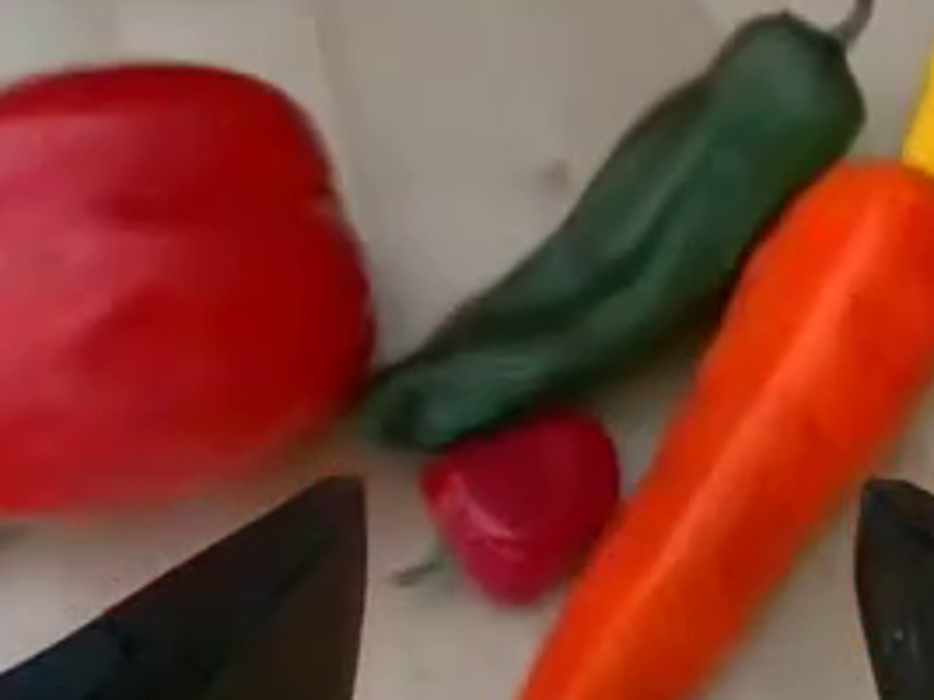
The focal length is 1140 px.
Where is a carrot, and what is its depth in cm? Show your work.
Position in the image: (855, 292)
Endpoints: (679, 408), (837, 498)
Size in pixels = √((837 − 679)² + (498 − 408)²) = 182 px
Real size ≈ 3.1 cm
Distance = focal length × real size ÷ size in pixels = 1140 × 3.1 ÷ 182 = 19.4 cm
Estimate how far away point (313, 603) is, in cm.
8.4
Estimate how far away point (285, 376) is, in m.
0.185
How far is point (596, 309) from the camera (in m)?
0.210
